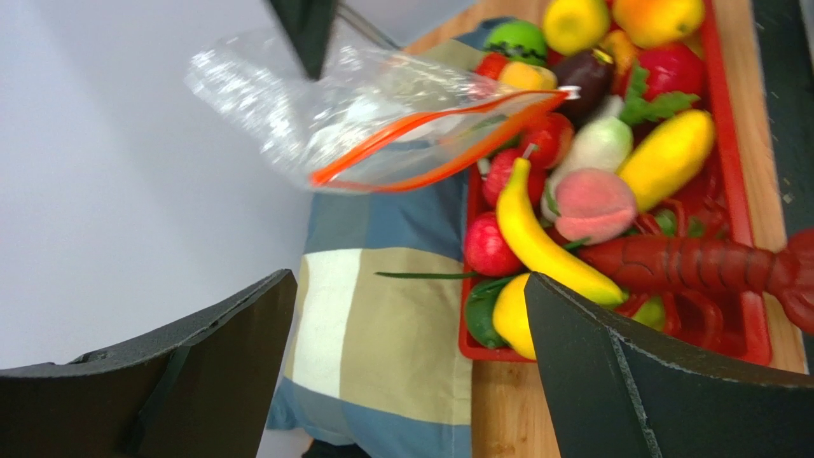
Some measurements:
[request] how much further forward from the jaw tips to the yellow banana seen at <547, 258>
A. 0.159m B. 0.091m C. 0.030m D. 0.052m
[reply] A.
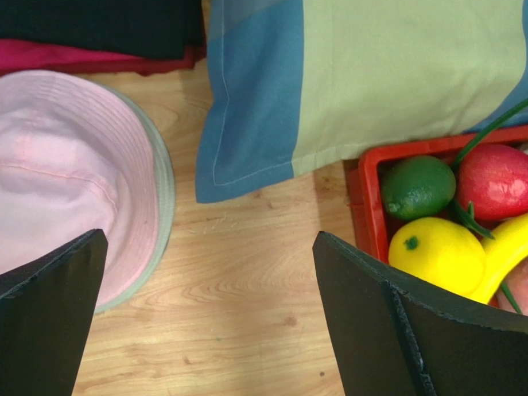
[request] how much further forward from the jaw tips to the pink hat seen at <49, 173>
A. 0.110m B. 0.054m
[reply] A.
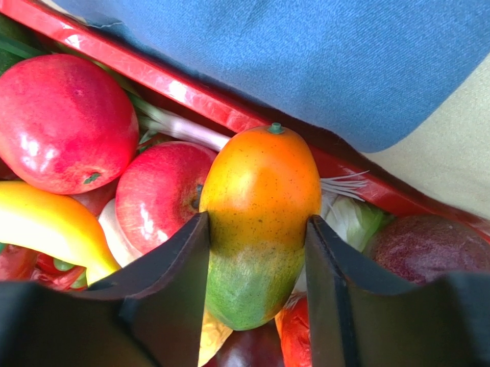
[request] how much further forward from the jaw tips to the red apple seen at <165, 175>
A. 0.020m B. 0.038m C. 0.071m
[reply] B.
